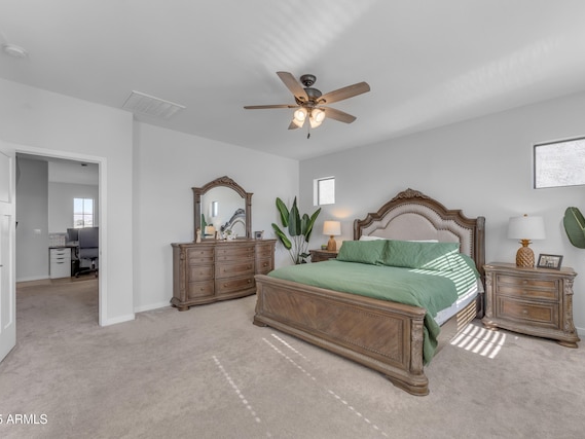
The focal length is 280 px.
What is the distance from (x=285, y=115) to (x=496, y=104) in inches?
107

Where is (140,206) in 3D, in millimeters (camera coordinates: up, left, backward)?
(203, 2285, -4270)

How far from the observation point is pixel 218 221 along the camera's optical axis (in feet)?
16.5

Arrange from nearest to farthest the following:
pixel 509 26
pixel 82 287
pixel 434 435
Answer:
1. pixel 434 435
2. pixel 509 26
3. pixel 82 287

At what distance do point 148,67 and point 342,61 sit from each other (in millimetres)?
1870

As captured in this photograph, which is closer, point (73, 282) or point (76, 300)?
point (76, 300)

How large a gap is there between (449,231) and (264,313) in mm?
2885

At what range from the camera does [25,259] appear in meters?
6.44

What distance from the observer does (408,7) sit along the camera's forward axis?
1.91 meters

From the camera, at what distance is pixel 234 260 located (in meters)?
4.75

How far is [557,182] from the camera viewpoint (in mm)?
3287

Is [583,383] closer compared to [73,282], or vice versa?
[583,383]

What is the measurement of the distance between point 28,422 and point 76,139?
2.92m

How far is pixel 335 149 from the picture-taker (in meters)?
5.58

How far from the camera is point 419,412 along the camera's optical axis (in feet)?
6.05

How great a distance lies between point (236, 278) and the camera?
476cm

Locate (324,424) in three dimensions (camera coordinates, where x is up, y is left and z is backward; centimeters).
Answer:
(-132, -21, -178)

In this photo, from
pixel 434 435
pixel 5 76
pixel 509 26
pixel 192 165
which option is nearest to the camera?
pixel 434 435

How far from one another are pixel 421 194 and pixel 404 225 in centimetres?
55

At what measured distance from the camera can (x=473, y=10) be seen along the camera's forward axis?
1919mm

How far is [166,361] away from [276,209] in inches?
153

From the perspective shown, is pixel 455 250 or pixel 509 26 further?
pixel 455 250

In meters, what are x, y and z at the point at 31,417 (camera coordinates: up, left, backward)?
(-1.31, 1.73, -1.91)
